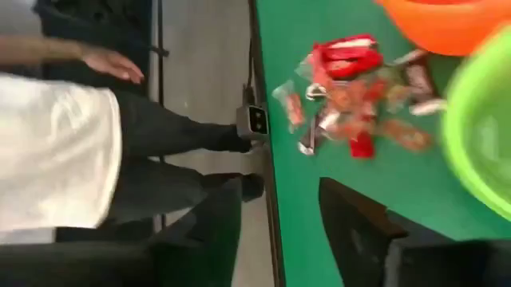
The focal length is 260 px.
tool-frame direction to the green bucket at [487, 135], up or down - Down.
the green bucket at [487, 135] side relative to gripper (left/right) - Right.
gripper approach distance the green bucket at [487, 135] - 14.9 cm.
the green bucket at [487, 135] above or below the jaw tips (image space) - Above.
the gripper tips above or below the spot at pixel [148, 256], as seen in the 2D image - Above.
